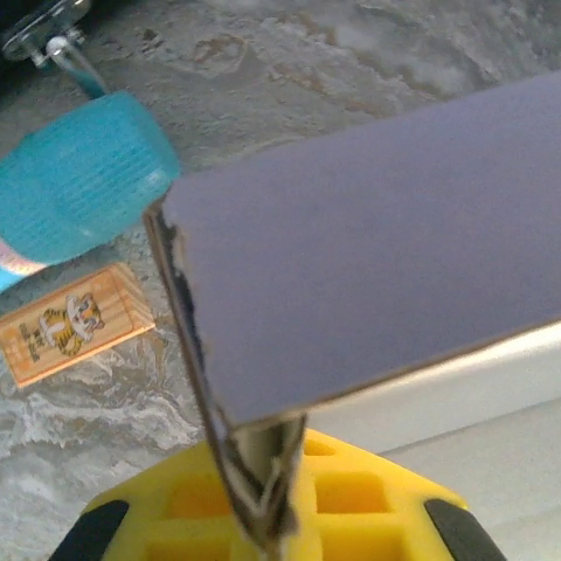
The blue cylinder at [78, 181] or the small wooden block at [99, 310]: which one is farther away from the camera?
The small wooden block.
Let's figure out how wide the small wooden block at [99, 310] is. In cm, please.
Roughly 2.9 centimeters.
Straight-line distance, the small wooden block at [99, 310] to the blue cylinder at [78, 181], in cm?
Roughly 5.3 centimeters.
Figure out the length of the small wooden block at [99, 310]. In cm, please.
Roughly 6.1 centimeters.
